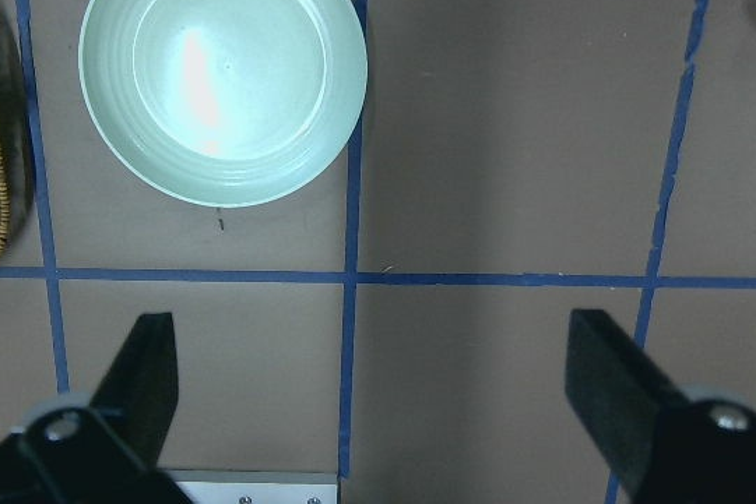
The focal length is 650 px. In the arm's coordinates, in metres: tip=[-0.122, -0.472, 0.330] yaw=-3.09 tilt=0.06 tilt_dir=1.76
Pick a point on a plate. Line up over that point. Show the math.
Plate: at (221, 57)
Where the gripper would land: (346, 103)
Error right in the image ≈ -0.088 m
Error up in the image ≈ 0.032 m
Image right, in the arm's axes = (cos(yaw), sin(yaw)) = (cos(-3.09), sin(-3.09)) = (-0.999, -0.052)
Image up, in the arm's axes = (-sin(yaw), cos(yaw)) = (0.052, -0.999)
Move = error right × image right + error up × image up = -0.088 × (-0.999, -0.052) + 0.032 × (0.052, -0.999) = (0.090, -0.027) m
New position = tip + move = (-0.122, -0.472) + (0.090, -0.027) = (-0.032, -0.499) m
Distance to move = √(0.090² + (-0.027)²) = 0.094 m
Lined up already (within 0.02 m)? 0.094 ≥ 0.02, so no
